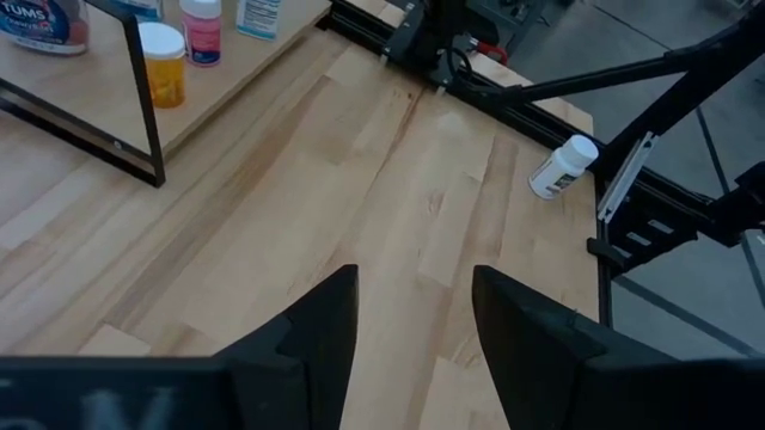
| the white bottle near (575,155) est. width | 5 cm |
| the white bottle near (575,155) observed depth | 53 cm |
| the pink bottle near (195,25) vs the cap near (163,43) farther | The pink bottle |
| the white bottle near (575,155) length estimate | 10 cm |
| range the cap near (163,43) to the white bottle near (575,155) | 50 cm |
